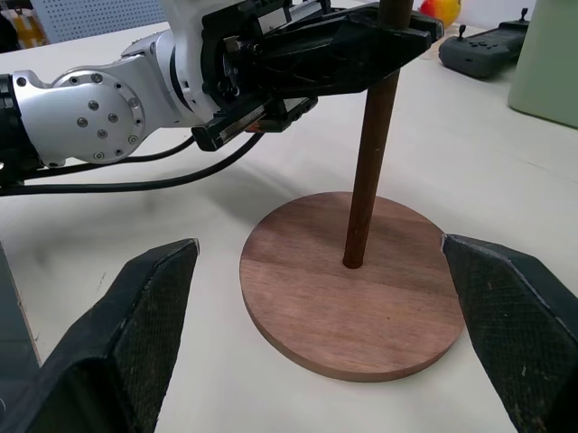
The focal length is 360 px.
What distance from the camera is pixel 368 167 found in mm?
171

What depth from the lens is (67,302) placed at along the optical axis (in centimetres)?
22.5

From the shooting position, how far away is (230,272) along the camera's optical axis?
0.238 meters

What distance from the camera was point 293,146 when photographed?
1.140ft

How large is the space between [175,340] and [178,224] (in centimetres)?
20.0

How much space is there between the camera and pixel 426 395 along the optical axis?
17.5cm

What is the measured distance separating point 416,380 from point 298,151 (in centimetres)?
22.4

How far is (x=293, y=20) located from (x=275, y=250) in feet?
0.446

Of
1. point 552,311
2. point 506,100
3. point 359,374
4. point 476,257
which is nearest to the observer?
point 552,311

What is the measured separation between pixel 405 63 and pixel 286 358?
15.5 centimetres

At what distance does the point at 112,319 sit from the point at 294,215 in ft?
0.667

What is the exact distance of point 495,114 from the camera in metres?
0.402

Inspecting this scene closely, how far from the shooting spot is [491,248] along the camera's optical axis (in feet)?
0.266

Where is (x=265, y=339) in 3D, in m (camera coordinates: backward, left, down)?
(-0.202, 0.011, 0.071)

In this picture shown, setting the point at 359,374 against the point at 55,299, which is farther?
the point at 55,299

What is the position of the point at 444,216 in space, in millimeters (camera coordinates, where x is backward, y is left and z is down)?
(-271, -124, 0)

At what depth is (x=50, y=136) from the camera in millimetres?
208

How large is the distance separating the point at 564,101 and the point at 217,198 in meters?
0.369

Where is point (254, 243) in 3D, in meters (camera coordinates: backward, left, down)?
(-0.242, 0.021, 0.018)

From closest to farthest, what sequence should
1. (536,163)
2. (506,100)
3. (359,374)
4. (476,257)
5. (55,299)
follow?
(476,257) < (359,374) < (55,299) < (536,163) < (506,100)

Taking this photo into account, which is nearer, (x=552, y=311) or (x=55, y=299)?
(x=552, y=311)

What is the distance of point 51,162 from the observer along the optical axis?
0.219 m

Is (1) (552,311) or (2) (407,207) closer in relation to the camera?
(1) (552,311)
